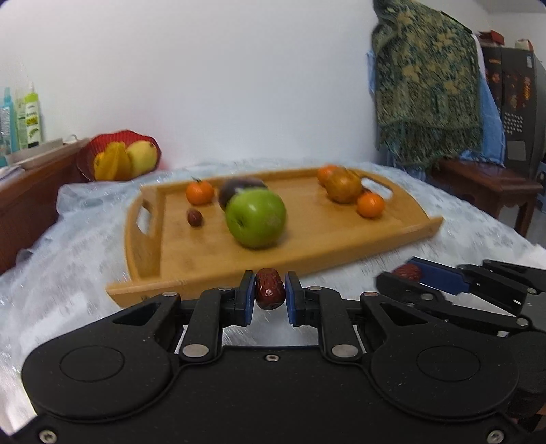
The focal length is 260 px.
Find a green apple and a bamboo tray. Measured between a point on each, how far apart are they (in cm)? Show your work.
Green apple: pixel (256, 211), depth ~ 23.3 cm
Bamboo tray: pixel (179, 258), depth ~ 24.2 cm
Offset across the image ~ 9.1 cm
Depth offset = 24.2 - 23.3 = 0.9 cm
Total distance = sqrt(offset across the image**2 + depth offset**2) = sqrt(9.1**2 + 0.9**2) = 9.1 cm
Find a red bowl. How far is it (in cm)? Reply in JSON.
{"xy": [97, 145], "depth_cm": 53.8}
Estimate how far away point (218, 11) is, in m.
0.548
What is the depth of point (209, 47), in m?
0.592
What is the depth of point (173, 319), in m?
0.082
